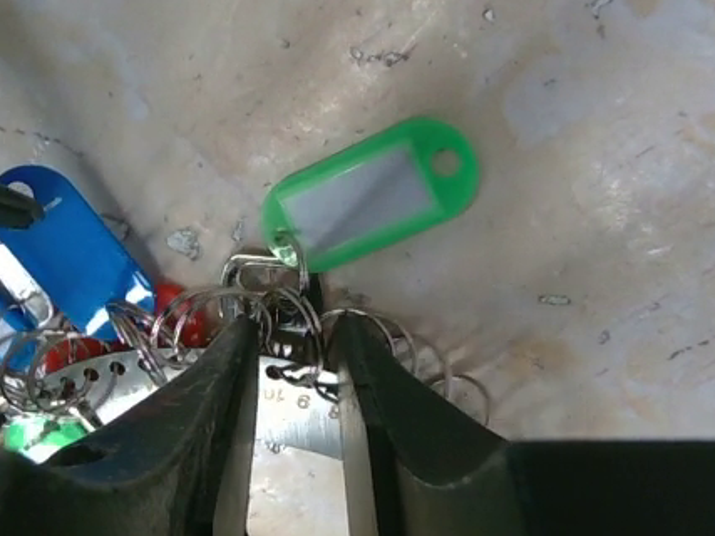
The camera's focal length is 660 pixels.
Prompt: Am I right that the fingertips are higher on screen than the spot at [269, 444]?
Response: yes

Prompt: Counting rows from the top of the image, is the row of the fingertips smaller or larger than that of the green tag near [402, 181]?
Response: larger

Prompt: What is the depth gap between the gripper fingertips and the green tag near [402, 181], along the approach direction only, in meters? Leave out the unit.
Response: 0.016

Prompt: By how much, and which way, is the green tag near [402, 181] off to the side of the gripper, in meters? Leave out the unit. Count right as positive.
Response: 0.021

